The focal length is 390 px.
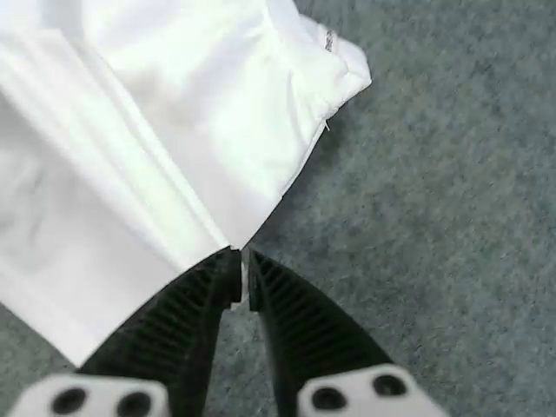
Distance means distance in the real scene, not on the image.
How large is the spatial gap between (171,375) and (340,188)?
0.600 ft

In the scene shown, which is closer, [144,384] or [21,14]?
[144,384]

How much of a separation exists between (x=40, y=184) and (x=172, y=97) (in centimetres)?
7.7

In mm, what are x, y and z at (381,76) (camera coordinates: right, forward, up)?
(69, 250, 80)

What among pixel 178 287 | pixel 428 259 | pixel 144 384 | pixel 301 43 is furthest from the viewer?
pixel 428 259

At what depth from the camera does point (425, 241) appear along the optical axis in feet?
0.872

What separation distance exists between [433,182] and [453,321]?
99 millimetres

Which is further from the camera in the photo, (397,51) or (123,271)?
(397,51)

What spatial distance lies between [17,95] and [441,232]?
0.258 m

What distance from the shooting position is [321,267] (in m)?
0.243

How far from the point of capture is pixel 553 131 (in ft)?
0.968

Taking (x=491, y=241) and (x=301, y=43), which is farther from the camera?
(x=491, y=241)

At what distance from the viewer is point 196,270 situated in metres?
0.117

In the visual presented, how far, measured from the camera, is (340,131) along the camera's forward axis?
0.245m

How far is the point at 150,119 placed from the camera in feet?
0.668

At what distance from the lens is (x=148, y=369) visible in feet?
0.266

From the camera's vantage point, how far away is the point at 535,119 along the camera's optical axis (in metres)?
0.289

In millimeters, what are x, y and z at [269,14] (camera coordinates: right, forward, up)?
(-2, 222, 106)

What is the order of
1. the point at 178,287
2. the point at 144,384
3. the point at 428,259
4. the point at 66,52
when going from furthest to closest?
the point at 428,259, the point at 66,52, the point at 178,287, the point at 144,384

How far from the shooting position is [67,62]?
0.615 ft

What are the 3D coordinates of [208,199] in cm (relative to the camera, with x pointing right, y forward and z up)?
(-3.4, 21.1, 0.2)

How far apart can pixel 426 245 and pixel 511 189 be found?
3.20 inches

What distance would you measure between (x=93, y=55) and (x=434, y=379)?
290 millimetres
